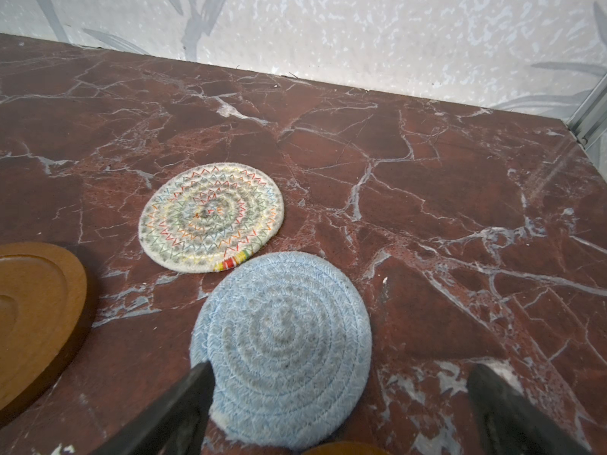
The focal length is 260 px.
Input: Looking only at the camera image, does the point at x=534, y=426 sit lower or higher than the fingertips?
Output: In the camera image, the point at x=534, y=426 appears lower than the fingertips.
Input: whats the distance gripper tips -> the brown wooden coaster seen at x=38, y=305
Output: The gap is 0.19 m.
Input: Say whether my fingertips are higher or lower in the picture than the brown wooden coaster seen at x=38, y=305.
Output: In the picture, the fingertips appear lower than the brown wooden coaster seen at x=38, y=305.
